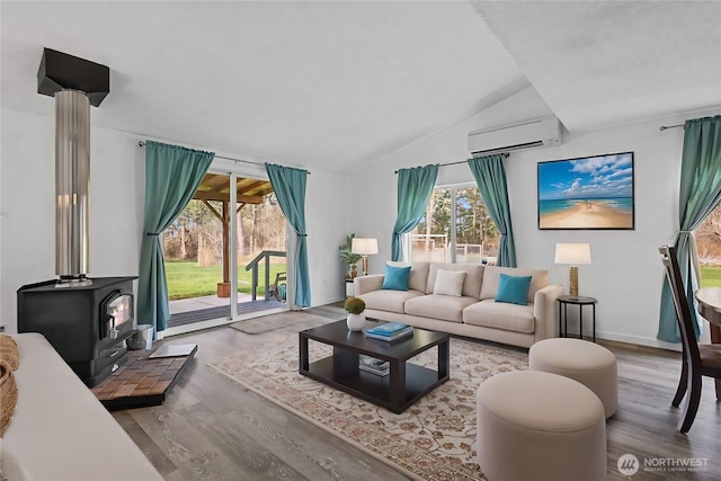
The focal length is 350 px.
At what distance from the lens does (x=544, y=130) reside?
4.32m

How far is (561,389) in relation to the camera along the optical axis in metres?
1.82

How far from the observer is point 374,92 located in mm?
4195

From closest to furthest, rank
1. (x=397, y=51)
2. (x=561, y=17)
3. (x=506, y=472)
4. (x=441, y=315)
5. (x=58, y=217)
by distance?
1. (x=506, y=472)
2. (x=561, y=17)
3. (x=58, y=217)
4. (x=397, y=51)
5. (x=441, y=315)

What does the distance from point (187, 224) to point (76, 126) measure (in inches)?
76.0

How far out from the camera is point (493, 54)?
3.71 m

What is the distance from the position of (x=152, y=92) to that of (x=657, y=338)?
580 centimetres

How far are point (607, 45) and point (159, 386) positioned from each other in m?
4.08

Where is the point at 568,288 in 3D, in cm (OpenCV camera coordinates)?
(259, 60, 441)

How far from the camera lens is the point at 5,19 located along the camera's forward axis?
2.38 metres

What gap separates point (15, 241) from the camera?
10.7 feet

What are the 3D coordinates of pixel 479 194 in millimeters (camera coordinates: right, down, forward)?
(1765, -686, 5258)

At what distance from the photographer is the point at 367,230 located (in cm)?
654

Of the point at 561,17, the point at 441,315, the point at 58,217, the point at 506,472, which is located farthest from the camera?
the point at 441,315

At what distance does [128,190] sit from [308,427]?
337 cm

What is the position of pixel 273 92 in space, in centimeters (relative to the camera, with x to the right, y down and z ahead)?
(-94, -159, 382)

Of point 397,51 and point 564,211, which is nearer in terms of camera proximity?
point 397,51

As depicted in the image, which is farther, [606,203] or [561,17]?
[606,203]

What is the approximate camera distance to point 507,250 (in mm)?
4785

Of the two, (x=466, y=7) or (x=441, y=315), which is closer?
(x=466, y=7)

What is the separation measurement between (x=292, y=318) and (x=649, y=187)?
186 inches

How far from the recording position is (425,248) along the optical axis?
19.2 ft

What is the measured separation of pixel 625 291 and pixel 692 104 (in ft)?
6.58
